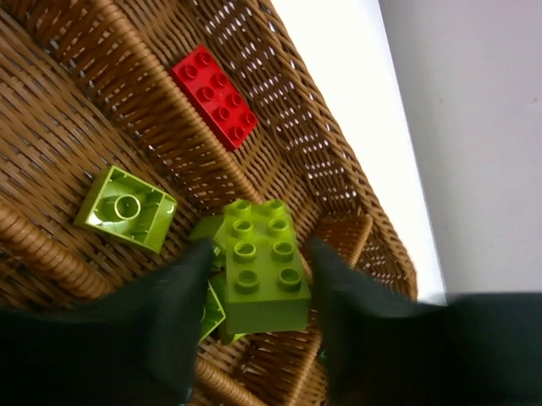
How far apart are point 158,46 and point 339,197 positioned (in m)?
0.183

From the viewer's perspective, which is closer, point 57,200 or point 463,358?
point 463,358

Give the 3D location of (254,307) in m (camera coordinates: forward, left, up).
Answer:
(0.113, 0.007, -0.036)

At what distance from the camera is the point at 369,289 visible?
87mm

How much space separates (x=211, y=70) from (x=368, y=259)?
0.783 feet

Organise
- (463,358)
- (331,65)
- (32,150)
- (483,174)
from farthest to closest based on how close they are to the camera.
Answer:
(483,174), (331,65), (32,150), (463,358)

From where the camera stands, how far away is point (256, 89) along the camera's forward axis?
0.248m

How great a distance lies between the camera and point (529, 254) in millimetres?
516

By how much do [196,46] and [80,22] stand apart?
0.302 ft

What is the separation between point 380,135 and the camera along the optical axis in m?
0.438

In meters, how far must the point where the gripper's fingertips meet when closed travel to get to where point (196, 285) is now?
0.052

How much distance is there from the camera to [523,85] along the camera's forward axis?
440 mm

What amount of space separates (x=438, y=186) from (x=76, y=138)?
547 mm

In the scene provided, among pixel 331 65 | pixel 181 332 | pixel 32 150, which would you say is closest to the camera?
pixel 181 332

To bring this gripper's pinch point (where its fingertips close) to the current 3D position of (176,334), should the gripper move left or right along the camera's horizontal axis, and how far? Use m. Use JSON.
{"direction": "left", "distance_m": 0.017}

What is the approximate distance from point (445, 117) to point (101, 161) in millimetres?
506

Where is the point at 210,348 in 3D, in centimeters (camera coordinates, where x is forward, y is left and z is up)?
(22.3, 4.3, -9.8)

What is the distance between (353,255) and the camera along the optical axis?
0.846 ft

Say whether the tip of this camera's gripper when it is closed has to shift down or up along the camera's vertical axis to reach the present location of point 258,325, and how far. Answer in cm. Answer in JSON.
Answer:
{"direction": "down", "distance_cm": 2.5}

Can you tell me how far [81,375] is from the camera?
46mm

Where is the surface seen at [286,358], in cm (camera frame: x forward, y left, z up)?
(22.2, -0.8, -10.4)

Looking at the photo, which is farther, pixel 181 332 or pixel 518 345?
pixel 181 332

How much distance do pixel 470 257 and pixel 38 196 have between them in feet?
2.061

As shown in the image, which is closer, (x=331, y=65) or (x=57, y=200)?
(x=57, y=200)

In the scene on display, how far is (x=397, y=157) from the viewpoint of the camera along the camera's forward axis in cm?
47.1

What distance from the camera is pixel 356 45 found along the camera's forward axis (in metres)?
0.408

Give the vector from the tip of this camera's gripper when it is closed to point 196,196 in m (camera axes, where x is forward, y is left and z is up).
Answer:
(0.059, 0.042, 0.023)
